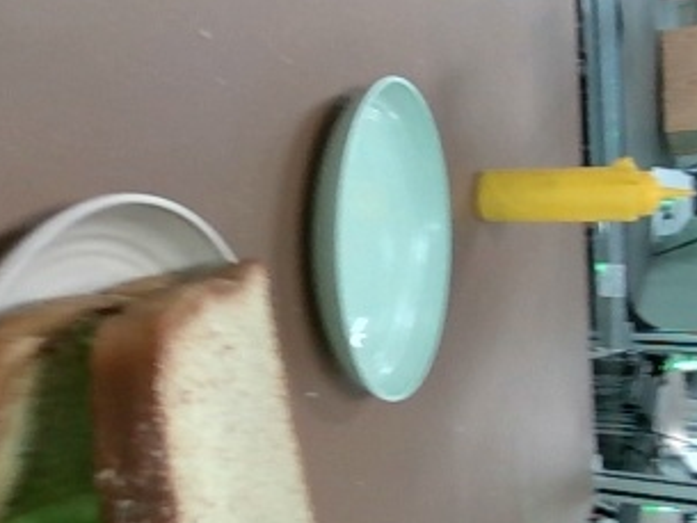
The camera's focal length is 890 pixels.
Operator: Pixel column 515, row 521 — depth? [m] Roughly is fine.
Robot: That's 1.02 metres.
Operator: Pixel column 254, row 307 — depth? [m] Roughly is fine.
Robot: That's 0.30 metres.
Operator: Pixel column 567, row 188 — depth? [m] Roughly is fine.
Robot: That's 0.79 metres.
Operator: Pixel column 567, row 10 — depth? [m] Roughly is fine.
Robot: That's 1.33 metres.
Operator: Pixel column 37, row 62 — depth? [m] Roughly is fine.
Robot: That's 0.30 metres.
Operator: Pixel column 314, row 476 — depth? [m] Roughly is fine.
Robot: That's 0.51 metres.
